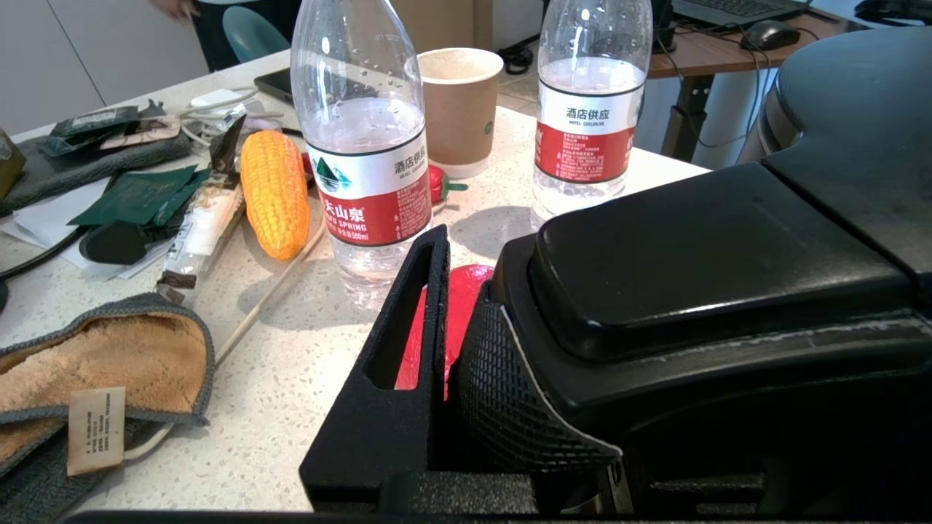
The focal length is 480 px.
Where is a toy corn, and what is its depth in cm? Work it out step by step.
Location: (274, 192)
Endpoints: (245, 200), (308, 188)
Span in the image = √((308 − 245)² + (200 − 188)²) = 64 px
Actual span ≈ 4.5 cm
Distance from the camera = focal length × actual span / span in the image = 480 × 4.5 / 64 = 33.8 cm
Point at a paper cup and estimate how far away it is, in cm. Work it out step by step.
Location: (459, 110)
Endpoints: (459, 47), (473, 176)
Span in the image = √((473 − 459)² + (176 − 47)²) = 130 px
Actual span ≈ 11.2 cm
Distance from the camera = focal length × actual span / span in the image = 480 × 11.2 / 130 = 41.4 cm
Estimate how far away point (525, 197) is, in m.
0.40
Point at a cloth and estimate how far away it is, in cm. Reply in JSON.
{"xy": [94, 372], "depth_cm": 22.5}
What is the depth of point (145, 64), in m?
1.32
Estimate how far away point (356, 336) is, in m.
0.29
